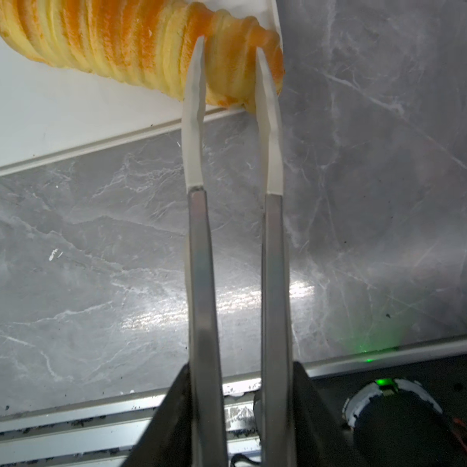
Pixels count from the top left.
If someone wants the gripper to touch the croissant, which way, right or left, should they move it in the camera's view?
left
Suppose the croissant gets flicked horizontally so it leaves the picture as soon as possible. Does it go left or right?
left
